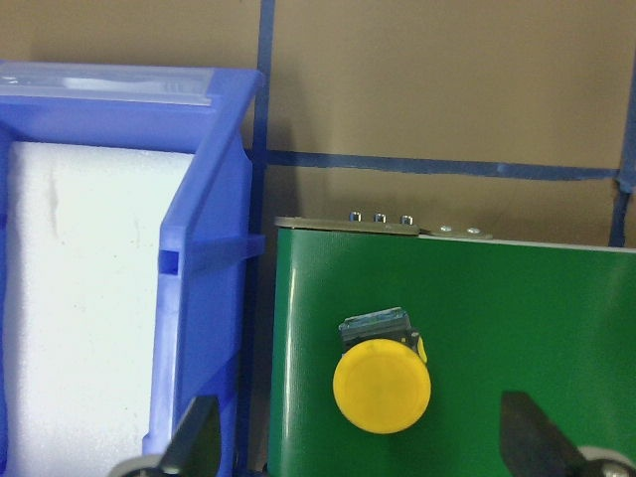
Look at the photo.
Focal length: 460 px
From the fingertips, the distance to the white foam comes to 244 mm.
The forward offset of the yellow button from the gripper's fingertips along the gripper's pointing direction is 61 mm.
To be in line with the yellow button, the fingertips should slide 16 mm right.
